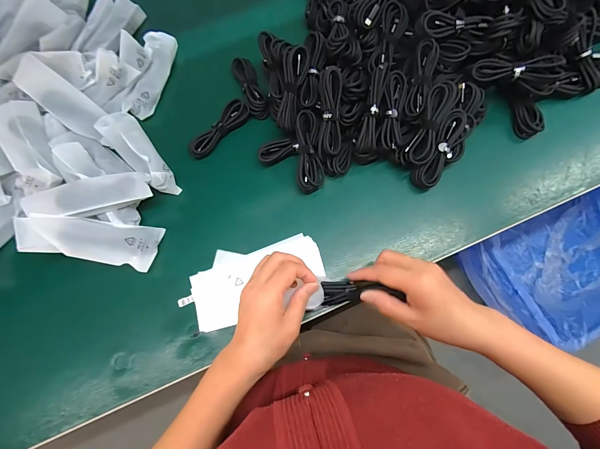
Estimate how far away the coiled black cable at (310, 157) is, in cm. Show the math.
Edges: (308, 109), (311, 193)
True span ~ 11.6 cm
Span in pixels = sqrt((311 - 308)**2 + (193 - 109)**2) = 84 px
Focal length ~ 290 px
Distance from the camera = focal length * true span / span in pixels = 290 * 11.6 / 84 = 40.0 cm
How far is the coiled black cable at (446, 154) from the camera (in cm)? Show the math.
Edges: (469, 115), (419, 189)
True span ~ 12.3 cm
Span in pixels = sqrt((469 - 419)**2 + (189 - 115)**2) = 89 px
Distance from the camera = focal length * true span / span in pixels = 290 * 12.3 / 89 = 40.1 cm
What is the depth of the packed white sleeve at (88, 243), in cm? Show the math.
Edges: (27, 219), (162, 237)
True span ~ 17.4 cm
Span in pixels = sqrt((162 - 27)**2 + (237 - 219)**2) = 136 px
Distance from the camera = focal length * true span / span in pixels = 290 * 17.4 / 136 = 37.1 cm
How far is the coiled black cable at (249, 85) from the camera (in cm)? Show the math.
Edges: (237, 57), (264, 118)
True span ~ 10.4 cm
Span in pixels = sqrt((264 - 237)**2 + (118 - 57)**2) = 67 px
Distance from the camera = focal length * true span / span in pixels = 290 * 10.4 / 67 = 45.0 cm
